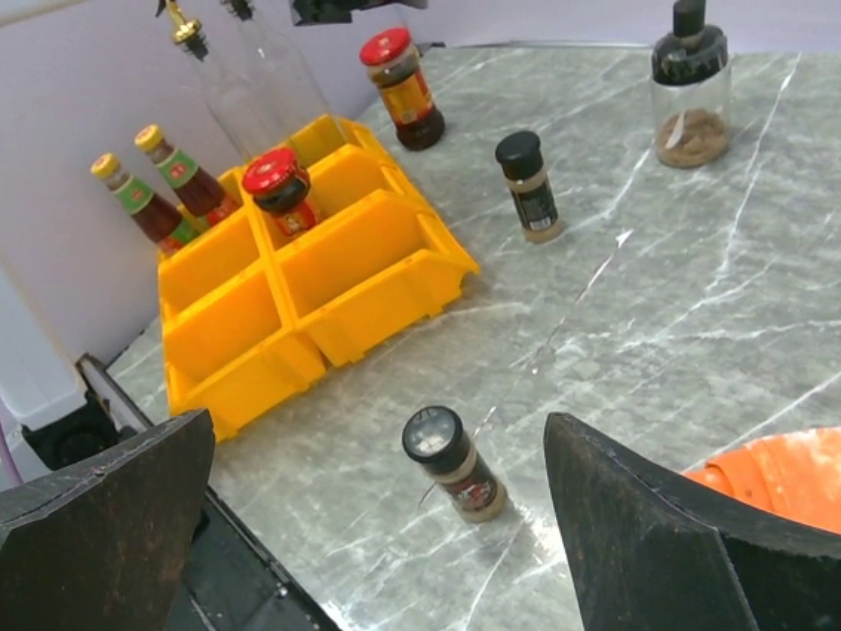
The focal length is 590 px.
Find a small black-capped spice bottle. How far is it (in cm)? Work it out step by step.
Position in the image: (435, 438)
Endpoints: (437, 481), (475, 447)
Apparent size = sqrt((475 - 437)^2 + (481 - 447)^2) = 51 px
Real size ≈ 3.4 cm
Distance from the camera = focal length * real size / apparent size = 590 * 3.4 / 51 = 39.3 cm
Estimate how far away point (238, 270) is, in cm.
72.3
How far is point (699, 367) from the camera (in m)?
0.43
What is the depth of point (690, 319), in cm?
46.2
